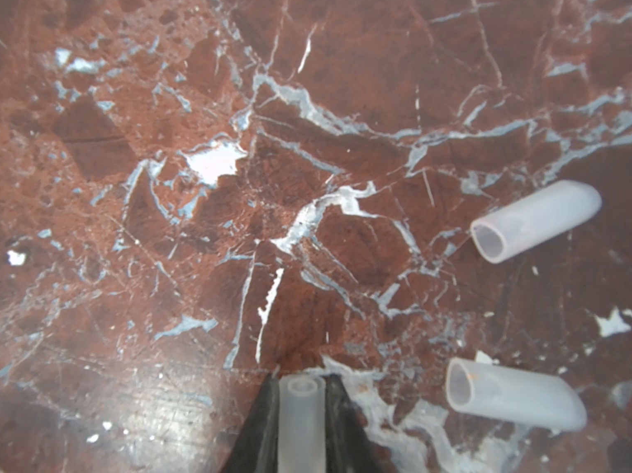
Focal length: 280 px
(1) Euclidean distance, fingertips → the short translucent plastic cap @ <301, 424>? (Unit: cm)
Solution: About 1.0 cm.
